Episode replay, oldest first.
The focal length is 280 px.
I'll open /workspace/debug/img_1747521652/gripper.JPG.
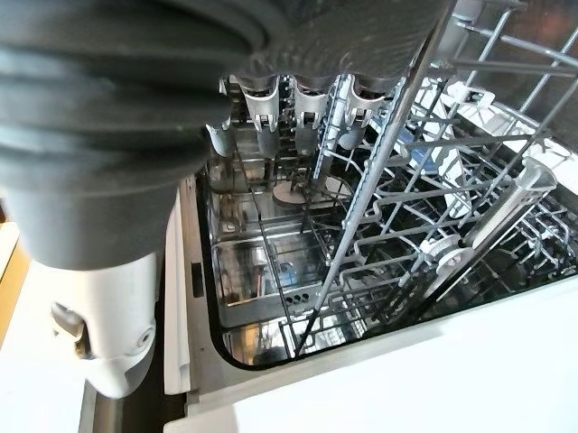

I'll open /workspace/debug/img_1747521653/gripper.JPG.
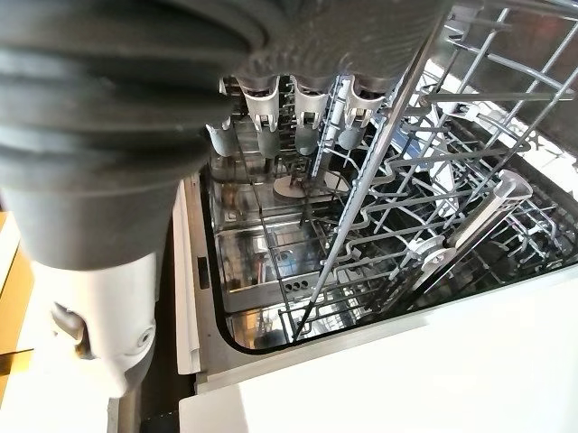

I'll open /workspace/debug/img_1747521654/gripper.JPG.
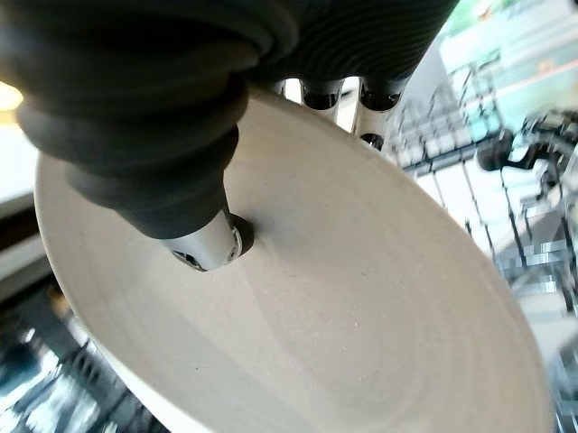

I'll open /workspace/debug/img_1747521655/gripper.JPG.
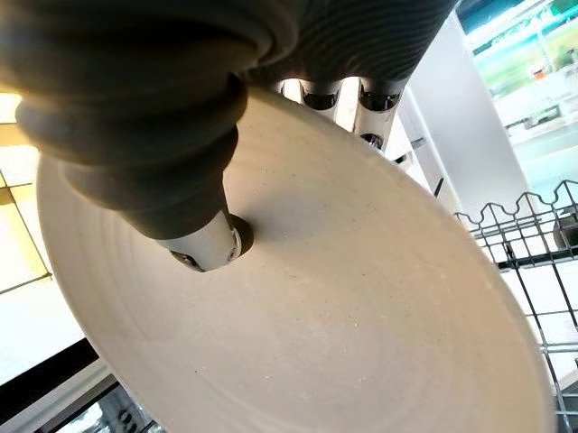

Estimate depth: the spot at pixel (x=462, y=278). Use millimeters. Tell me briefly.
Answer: Maybe 79 mm.
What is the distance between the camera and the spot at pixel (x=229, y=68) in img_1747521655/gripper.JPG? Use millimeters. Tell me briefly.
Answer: 55 mm, roughly.
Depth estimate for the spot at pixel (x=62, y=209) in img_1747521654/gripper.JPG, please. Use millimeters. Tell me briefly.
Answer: Close to 144 mm.
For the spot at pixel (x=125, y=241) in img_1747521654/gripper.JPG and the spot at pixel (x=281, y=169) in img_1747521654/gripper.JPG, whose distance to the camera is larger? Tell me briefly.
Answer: The spot at pixel (x=125, y=241) in img_1747521654/gripper.JPG, by depth.
